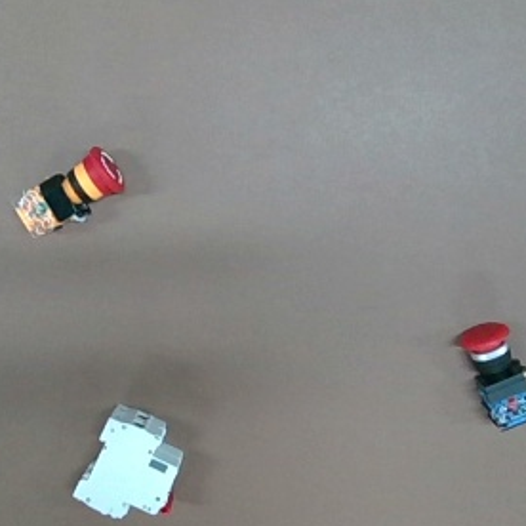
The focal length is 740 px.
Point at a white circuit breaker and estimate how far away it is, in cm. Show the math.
Location: (136, 469)
Opposite edges: (113, 518), (160, 417)
Span in pixels = sqrt((160 - 113)**2 + (518 - 417)**2) = 111 px
True span ~ 8.5 cm
Distance = focal length * true span / span in pixels = 740 * 8.5 / 111 = 56.7 cm
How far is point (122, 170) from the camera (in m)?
0.56
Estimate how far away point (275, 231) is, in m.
0.57
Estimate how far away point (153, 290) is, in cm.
57.8
